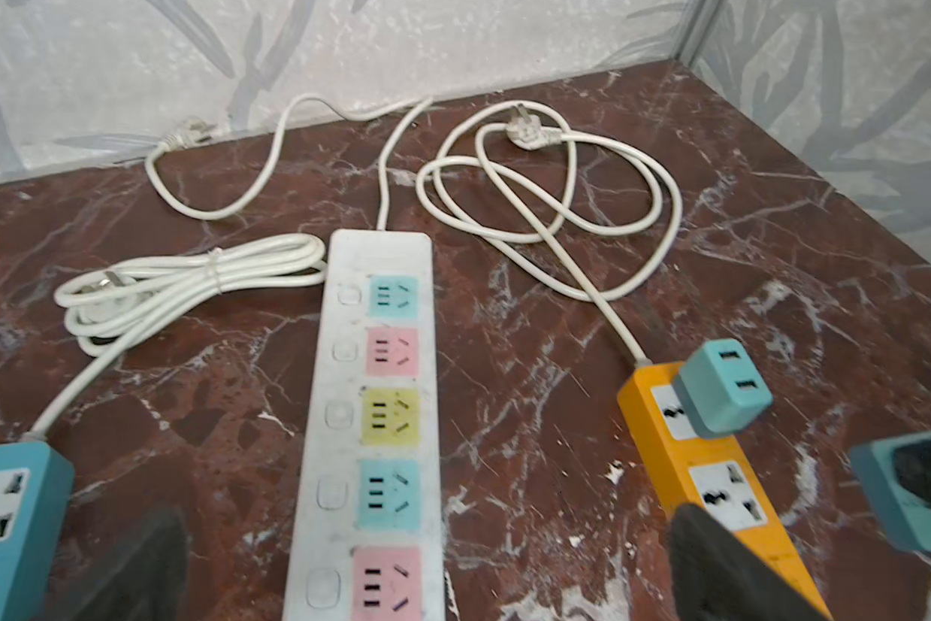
If the gripper moved right, as seen from its wrist camera, would that carry it toward the teal plug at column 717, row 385?

Yes.

Coming at the teal plug from the side opposite the gripper: is that from the right or left in the image?

Right.

